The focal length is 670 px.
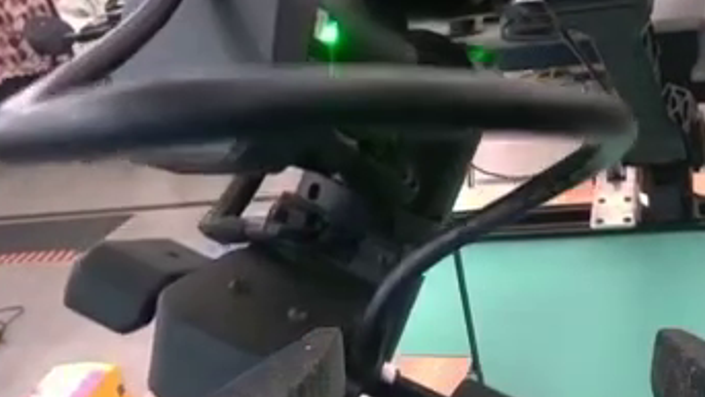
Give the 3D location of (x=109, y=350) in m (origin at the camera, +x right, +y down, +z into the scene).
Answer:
(-0.863, 0.551, 2.490)

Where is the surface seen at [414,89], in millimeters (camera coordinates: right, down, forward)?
(11, -18, 115)

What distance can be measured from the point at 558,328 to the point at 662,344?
0.522m

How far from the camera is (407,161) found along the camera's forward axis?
0.727 feet

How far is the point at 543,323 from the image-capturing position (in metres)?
0.603

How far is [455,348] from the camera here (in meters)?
0.604

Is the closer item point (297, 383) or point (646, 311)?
point (297, 383)

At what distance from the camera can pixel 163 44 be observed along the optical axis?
0.175 m

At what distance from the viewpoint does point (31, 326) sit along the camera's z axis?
2850 mm

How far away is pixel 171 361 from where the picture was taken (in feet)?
0.628

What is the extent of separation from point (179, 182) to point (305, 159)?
13.289ft

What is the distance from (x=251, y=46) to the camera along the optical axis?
0.525 feet

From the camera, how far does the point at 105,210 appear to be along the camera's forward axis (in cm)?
395.4

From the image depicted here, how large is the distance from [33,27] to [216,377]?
585.4cm

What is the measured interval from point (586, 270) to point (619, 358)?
5.81 inches

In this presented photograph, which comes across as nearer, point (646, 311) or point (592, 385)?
point (592, 385)

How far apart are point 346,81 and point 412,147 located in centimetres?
11.1

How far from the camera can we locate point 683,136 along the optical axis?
2.020ft

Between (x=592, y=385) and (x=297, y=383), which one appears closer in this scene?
(x=297, y=383)

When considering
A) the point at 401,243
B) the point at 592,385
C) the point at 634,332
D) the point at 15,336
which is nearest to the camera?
the point at 401,243

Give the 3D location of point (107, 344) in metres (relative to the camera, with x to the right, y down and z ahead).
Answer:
(-0.888, 0.540, 2.545)

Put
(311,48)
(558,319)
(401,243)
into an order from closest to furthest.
(311,48)
(401,243)
(558,319)

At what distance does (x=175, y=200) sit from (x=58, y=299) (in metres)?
0.958
